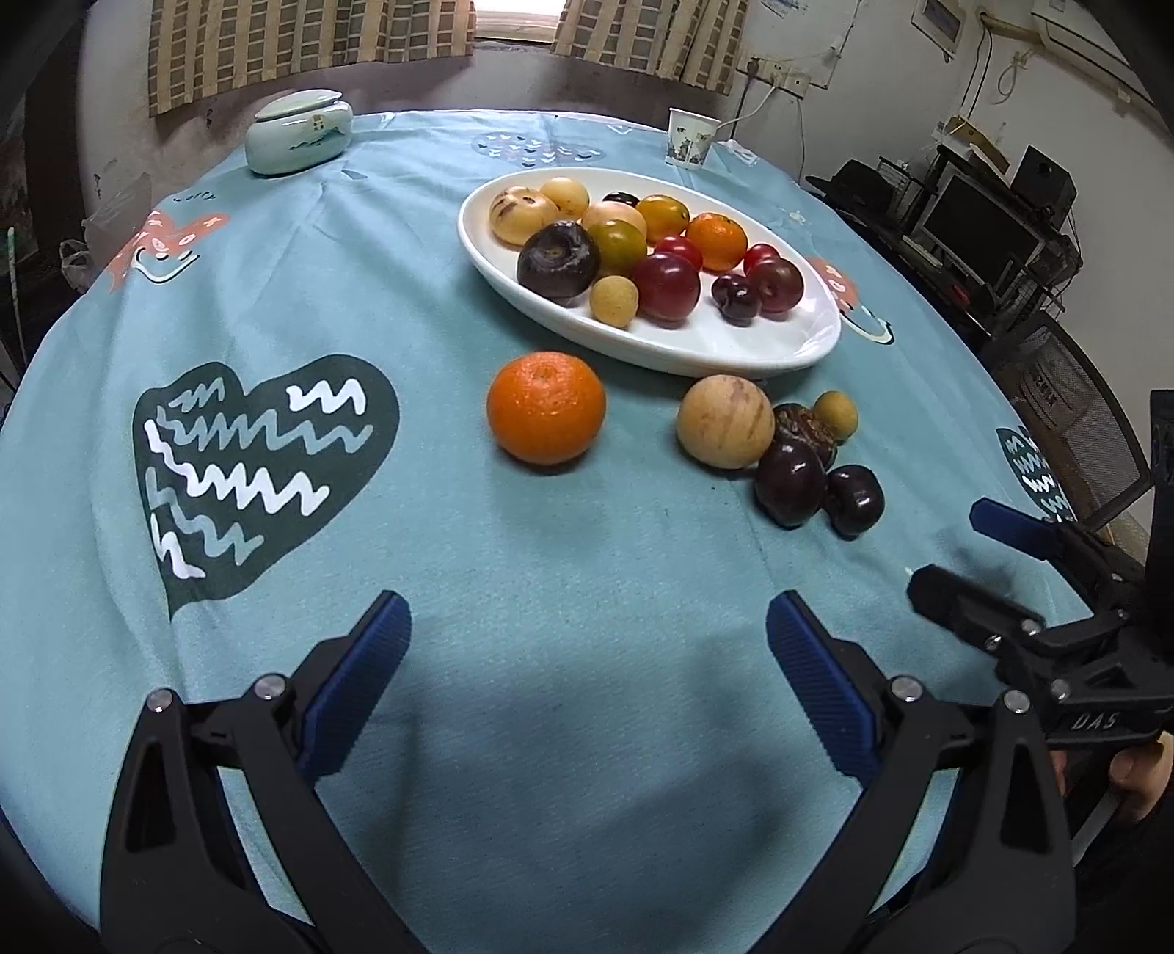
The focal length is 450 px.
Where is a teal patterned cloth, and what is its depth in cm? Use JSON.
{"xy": [366, 293], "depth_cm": 22.5}
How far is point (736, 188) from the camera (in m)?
0.484
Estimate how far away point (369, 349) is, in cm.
19.8
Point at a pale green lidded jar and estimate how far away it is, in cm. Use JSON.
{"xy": [299, 132], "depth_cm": 30.6}
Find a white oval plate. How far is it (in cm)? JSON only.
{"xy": [734, 344], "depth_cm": 24.9}
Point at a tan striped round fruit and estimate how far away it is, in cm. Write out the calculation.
Position in the image: (726, 432)
Endpoints: (679, 407), (773, 438)
Size in pixels = √((773 − 679)² + (438 − 407)²) = 99 px
Physical size ≈ 4.1 cm
Distance from the camera = focal length × physical size ÷ size in pixels = 450 × 4.1 ÷ 99 = 18.6 cm
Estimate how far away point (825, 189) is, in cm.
104.6
